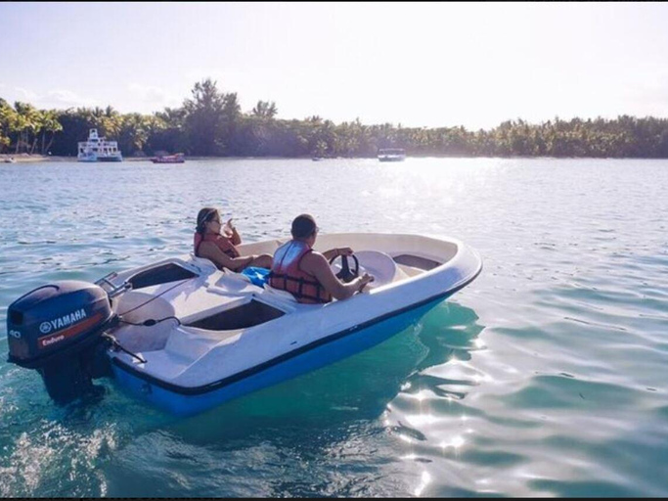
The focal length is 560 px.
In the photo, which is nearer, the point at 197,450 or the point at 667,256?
the point at 197,450

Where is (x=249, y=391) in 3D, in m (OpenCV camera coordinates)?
(-0.68, 1.15, 4.55)

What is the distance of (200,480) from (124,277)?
2.74m

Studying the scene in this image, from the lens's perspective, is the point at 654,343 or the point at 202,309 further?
the point at 654,343

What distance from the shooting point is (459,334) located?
257 inches

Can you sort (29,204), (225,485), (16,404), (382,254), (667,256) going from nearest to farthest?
(225,485)
(16,404)
(382,254)
(667,256)
(29,204)

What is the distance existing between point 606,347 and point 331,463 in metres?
3.72

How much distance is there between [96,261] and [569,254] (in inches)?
353

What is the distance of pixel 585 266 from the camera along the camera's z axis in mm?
10007

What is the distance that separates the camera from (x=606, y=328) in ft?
22.1

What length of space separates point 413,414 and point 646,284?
584 cm

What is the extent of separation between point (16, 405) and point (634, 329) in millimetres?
6481

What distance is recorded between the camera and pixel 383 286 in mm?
5782

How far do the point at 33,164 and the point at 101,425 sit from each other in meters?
65.9

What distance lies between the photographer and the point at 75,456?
3822 mm

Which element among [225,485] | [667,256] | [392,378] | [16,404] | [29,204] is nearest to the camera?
[225,485]

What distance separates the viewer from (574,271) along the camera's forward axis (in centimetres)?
961

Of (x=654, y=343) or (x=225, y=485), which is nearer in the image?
(x=225, y=485)

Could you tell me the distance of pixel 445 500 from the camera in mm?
3656

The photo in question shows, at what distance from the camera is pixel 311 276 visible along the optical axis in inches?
199

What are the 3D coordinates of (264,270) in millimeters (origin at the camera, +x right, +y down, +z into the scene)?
(-800, 231, 6442)

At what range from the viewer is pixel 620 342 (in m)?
6.28

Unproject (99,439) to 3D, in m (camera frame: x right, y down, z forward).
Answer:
(-1.69, 1.36, 4.00)
